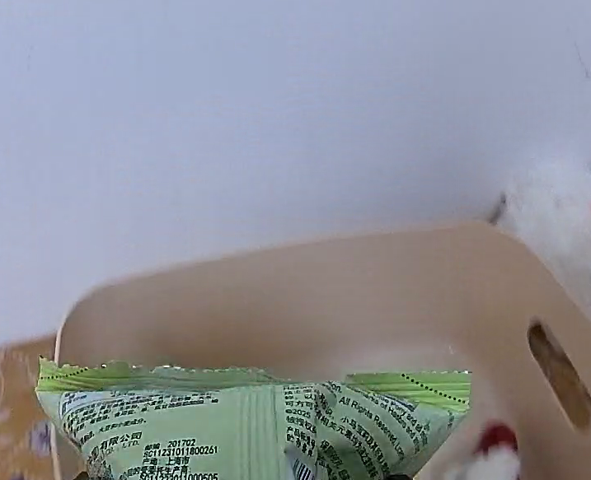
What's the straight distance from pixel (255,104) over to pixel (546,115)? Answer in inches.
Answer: About 9.5 in, straight-line.
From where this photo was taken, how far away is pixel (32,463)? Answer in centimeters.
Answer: The depth is 36.5 cm.
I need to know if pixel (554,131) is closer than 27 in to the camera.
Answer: yes
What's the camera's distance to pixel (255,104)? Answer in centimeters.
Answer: Looks like 39.6 cm.
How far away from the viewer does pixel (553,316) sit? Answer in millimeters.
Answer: Maybe 373 mm.
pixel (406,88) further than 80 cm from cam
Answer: no
